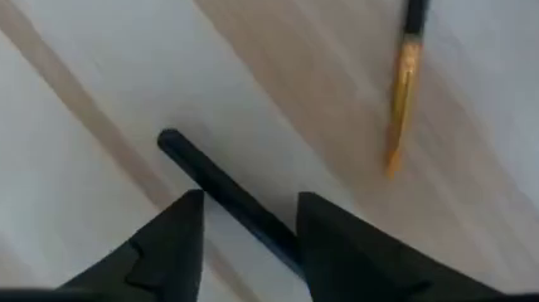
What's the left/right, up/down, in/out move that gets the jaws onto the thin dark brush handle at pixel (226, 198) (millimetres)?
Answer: Left by 7 millimetres, up by 1 millimetre, forward by 3 millimetres
